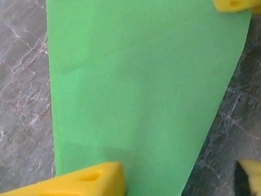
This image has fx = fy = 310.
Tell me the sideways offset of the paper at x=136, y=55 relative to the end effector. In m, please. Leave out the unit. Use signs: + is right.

-0.015

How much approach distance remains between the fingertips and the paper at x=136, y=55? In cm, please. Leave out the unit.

4.0

